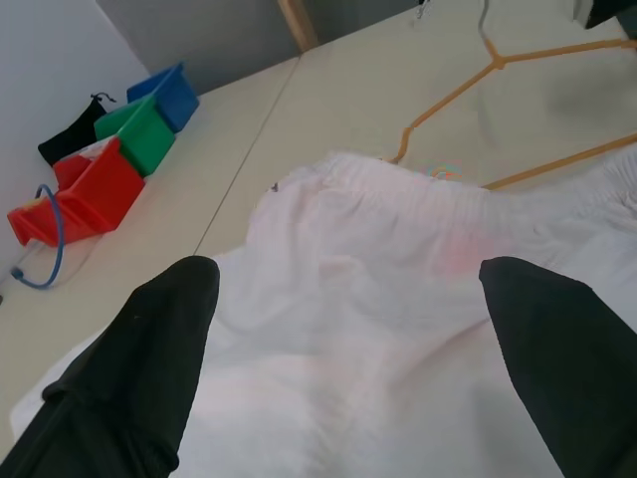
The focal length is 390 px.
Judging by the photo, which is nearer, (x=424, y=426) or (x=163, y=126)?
(x=424, y=426)

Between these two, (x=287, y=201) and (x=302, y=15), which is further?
(x=302, y=15)

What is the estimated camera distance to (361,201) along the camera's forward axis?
31.0 cm

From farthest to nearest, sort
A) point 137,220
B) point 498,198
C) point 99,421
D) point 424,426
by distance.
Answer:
point 137,220, point 498,198, point 424,426, point 99,421

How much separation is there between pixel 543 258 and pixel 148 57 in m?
0.910

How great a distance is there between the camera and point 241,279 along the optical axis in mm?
312

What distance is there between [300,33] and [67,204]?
0.472m

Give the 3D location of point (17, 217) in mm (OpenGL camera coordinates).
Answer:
(-419, 33, -537)

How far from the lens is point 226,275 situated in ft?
1.054

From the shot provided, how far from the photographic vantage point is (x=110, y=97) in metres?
0.784

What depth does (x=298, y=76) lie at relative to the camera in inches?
24.35

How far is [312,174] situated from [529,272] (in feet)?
0.887

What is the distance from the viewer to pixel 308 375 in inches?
9.24

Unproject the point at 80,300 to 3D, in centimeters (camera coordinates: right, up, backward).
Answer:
(-27.8, -6.9, -45.2)

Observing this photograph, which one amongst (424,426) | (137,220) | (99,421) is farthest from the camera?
(137,220)

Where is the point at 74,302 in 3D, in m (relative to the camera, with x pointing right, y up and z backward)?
(-0.288, -0.072, -0.456)

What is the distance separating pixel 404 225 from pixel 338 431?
14.5cm

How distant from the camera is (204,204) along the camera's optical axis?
18.55 inches

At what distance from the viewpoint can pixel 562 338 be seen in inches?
2.79

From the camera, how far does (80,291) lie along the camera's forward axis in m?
0.468

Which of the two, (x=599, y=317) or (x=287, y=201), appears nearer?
(x=599, y=317)

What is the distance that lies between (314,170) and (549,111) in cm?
19.7

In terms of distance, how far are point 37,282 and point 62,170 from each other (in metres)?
0.187
